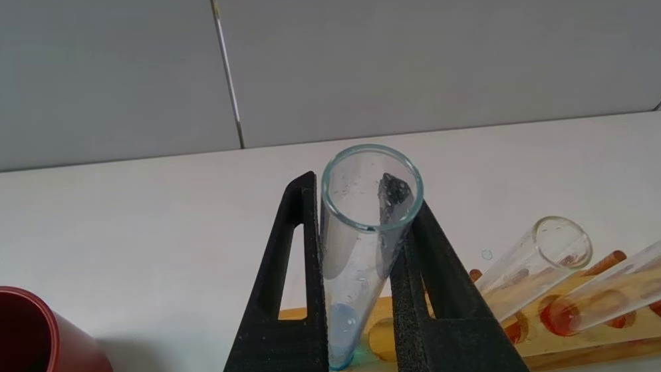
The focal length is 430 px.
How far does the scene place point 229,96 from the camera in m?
0.33

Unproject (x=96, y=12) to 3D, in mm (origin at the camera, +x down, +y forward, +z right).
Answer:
(-106, 260, -143)

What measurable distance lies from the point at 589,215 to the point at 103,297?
0.40 meters

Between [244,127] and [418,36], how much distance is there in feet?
0.52

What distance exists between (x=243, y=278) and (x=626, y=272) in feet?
0.79

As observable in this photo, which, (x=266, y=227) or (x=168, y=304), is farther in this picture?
(x=266, y=227)

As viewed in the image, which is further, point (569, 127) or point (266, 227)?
point (569, 127)

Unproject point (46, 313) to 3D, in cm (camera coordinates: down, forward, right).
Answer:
(6.4, 20.7, -14.3)

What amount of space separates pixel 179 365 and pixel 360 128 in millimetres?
243

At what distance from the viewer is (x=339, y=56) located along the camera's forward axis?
32.0 cm

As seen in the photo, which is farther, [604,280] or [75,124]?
[75,124]

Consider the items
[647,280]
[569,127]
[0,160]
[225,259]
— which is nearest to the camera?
[647,280]

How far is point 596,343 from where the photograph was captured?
220 millimetres

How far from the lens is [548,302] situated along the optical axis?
229mm

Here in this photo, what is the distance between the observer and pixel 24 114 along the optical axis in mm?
317

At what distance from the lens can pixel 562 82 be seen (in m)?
0.38

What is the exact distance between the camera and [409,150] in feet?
1.31

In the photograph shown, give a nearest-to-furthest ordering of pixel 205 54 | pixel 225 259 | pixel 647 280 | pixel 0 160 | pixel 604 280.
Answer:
pixel 647 280 < pixel 604 280 < pixel 205 54 < pixel 225 259 < pixel 0 160

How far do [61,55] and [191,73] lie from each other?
0.275ft

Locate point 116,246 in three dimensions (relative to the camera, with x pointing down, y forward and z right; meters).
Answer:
(0.048, 0.331, -0.170)

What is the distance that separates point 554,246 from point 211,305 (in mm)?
243

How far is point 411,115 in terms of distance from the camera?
390 mm

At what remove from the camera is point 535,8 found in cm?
30.8
